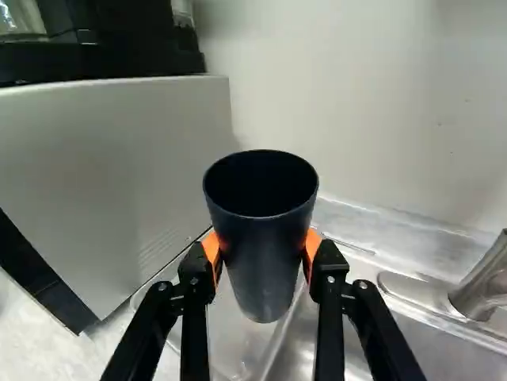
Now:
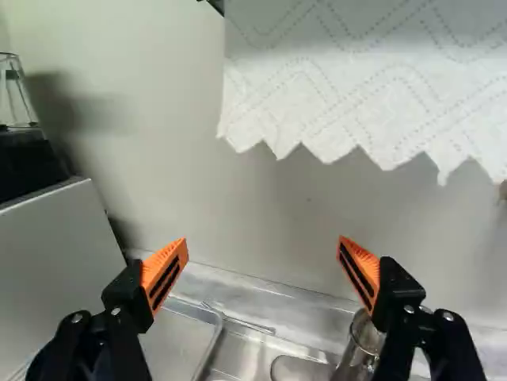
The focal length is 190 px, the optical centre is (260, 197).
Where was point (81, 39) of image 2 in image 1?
out of view
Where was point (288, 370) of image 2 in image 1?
[397, 283]
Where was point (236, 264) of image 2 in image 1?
[341, 184]
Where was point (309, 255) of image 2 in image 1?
[440, 171]
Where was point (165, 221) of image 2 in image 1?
[273, 136]
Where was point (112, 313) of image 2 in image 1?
on the gripper
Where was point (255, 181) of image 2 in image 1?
[400, 78]
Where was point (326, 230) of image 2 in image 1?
[475, 139]
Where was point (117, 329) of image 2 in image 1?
on the gripper
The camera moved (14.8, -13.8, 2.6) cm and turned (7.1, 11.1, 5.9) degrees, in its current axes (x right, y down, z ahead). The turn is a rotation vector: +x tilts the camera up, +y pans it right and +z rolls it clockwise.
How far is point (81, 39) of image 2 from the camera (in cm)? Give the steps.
In image 1: out of view, so can't triangulate
Depth by eye ≈ 30.6 cm
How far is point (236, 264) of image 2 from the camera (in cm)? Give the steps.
In image 1: (341, 184)
Lens distortion: small
Without the rotation = (341, 184) rotated by (-7.1, -11.1, -5.9) degrees = (300, 202)
Shift in x = 300 - 236 = 64 px
Pixels from centre = 300 - 260 = 40 px
Depth = (focal length × move right - pixels from centre × move ahead) / shift = (190 × 14.8 - 40 × 2.6) / 64 = (2812 - 104) / 64 = 2708 / 64 = 42.3 cm
